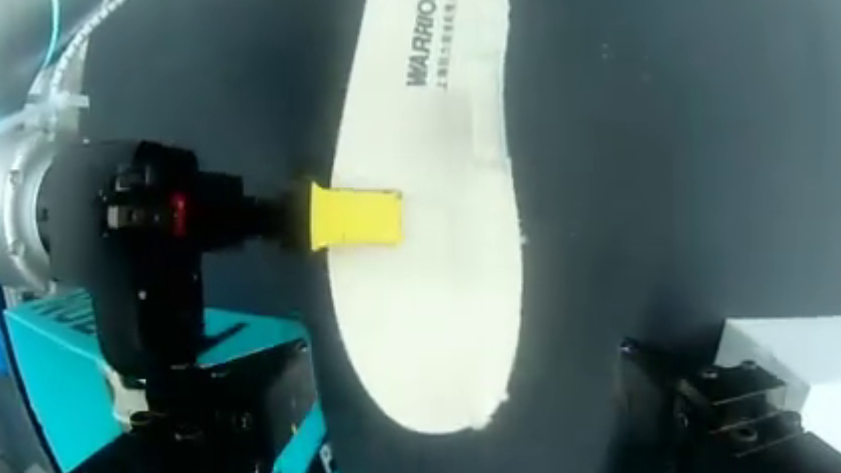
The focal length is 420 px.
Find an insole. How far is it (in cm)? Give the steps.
Location: (420, 168)
Edges: (332, 173), (512, 178)
Span in pixels = √((512 - 332)² + (178 - 173)²) = 180 px
True span ≈ 7.7 cm
Distance = focal length · true span / span in pixels = 420 · 7.7 / 180 = 18.0 cm
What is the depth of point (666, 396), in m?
0.075
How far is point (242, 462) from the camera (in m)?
0.062
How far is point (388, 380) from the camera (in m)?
0.174
